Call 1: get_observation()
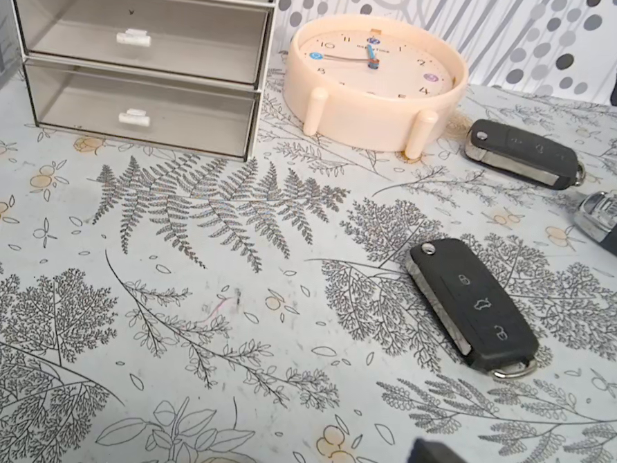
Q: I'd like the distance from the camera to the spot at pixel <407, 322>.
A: 259 mm
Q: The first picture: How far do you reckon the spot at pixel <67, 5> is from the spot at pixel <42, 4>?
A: 16 mm
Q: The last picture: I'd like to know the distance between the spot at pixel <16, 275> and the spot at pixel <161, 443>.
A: 110 mm
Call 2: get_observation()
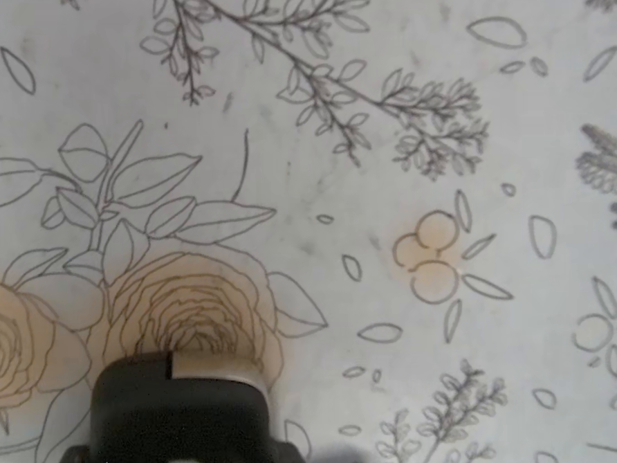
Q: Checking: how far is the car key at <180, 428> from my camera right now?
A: 78 mm
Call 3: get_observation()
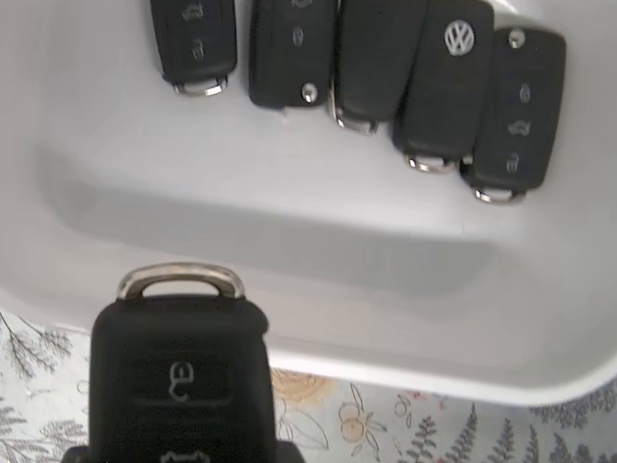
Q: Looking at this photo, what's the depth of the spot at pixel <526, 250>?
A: 244 mm
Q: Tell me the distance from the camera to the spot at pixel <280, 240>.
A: 214 mm
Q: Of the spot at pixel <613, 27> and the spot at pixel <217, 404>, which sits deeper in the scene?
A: the spot at pixel <613, 27>
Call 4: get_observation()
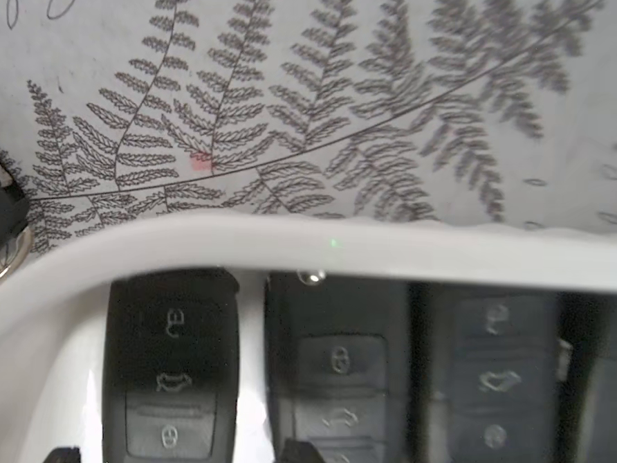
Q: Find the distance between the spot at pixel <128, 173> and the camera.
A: 114 mm
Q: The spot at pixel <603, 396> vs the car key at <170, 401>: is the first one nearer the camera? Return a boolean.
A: false
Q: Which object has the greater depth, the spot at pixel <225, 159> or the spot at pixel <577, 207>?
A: the spot at pixel <577, 207>
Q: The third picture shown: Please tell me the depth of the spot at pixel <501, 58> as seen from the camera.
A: 219 mm
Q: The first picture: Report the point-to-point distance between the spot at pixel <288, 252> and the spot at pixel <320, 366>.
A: 64 mm
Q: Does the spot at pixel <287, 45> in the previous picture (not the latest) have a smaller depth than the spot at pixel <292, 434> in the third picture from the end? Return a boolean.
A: false
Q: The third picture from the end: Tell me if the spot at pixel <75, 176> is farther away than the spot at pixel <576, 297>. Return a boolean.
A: false
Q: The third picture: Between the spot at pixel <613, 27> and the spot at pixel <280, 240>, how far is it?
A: 147 mm
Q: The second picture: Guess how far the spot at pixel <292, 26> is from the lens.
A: 85 mm
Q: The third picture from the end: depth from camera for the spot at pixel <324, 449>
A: 108 mm
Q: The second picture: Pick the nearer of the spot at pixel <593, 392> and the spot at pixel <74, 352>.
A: the spot at pixel <74, 352>
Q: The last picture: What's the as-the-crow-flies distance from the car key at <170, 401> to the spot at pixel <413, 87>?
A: 94 mm
